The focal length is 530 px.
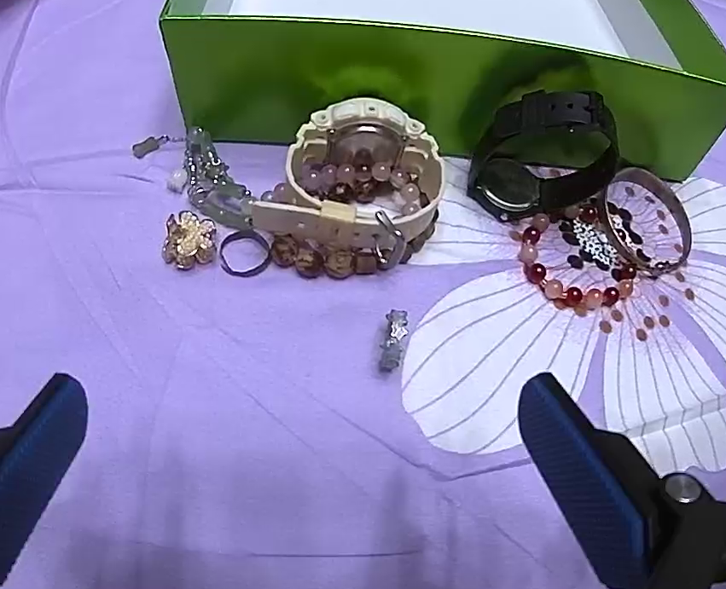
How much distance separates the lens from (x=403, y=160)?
218mm

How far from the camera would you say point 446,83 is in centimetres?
20.3

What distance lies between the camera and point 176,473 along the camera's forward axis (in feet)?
0.57

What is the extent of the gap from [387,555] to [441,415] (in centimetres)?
5.6

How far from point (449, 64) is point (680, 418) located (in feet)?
0.60

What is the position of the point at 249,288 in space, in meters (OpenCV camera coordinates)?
(-0.045, -0.002, 0.207)

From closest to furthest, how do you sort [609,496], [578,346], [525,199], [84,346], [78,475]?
1. [609,496]
2. [78,475]
3. [84,346]
4. [578,346]
5. [525,199]

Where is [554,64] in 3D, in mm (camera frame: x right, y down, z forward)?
(81, -91, 190)

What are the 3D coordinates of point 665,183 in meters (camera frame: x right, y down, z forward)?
(0.166, -0.054, 0.247)

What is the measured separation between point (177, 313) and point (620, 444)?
0.17m

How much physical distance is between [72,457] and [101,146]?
185 mm

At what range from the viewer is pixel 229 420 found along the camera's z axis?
0.18 meters

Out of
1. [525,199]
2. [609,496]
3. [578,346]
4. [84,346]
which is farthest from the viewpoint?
[525,199]

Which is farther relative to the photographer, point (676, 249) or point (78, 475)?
point (676, 249)

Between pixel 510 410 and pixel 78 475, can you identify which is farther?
pixel 510 410

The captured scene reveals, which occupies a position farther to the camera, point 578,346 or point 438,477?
point 578,346

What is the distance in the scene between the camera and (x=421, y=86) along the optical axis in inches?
8.07

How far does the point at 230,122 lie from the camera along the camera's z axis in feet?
0.74

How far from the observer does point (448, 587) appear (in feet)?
0.54

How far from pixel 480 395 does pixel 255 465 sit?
0.09 m

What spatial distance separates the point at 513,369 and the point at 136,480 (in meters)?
0.15

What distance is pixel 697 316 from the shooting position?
0.732ft

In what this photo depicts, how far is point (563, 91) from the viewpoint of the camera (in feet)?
0.67
